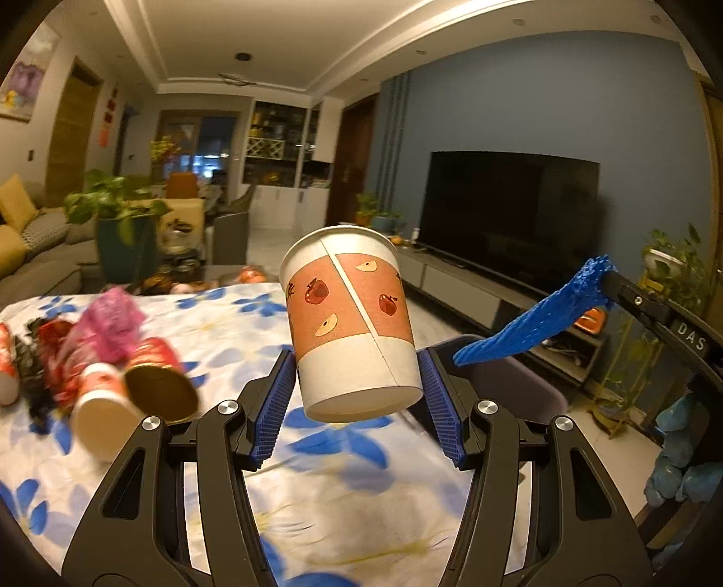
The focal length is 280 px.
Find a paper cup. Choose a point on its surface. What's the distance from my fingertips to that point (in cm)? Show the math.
Where the fingertips would meet: pixel (358, 360), depth ≈ 13.1 cm
Paper cup: pixel (353, 325), depth ≈ 10.4 cm
Forward = object depth - fingertip depth = 10.4 - 13.1 = -2.7 cm
Right of the fingertips ≈ -0.2 cm
Down from the fingertips ≈ -2.0 cm
Distance = √(forward² + right² + down²) = √((-2.7)² + (-0.2)² + (-2.0)²) = 3.4 cm
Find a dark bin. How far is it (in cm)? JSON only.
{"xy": [510, 384], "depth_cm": 39.4}
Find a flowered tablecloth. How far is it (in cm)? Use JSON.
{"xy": [316, 505], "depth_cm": 15.3}
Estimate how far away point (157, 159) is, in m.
2.555
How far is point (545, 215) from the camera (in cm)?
133.1
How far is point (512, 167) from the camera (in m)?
1.486
